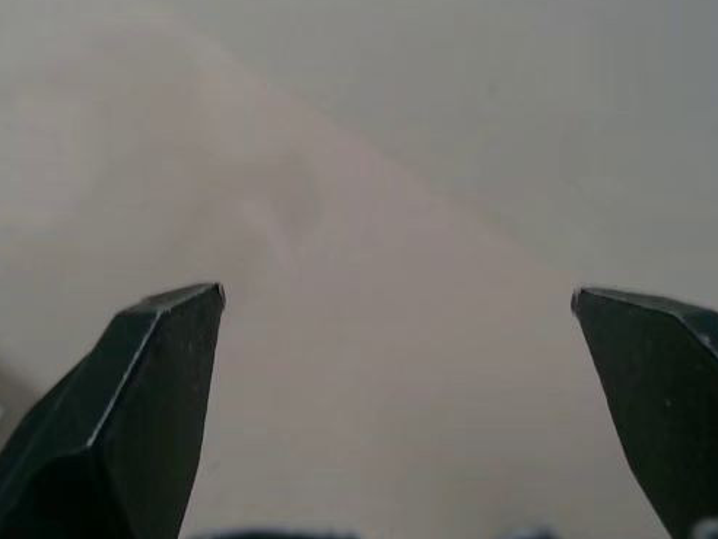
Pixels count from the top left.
camera range to the spot at (616, 396) ... 9.0 centimeters
estimated depth of the spot at (680, 525) ... 7.6 centimeters
est. distance the spot at (8, 358) to the spot at (616, 396) ... 23.6 centimeters
farther from lens, the spot at (616, 300) or the spot at (8, 358) ... the spot at (8, 358)
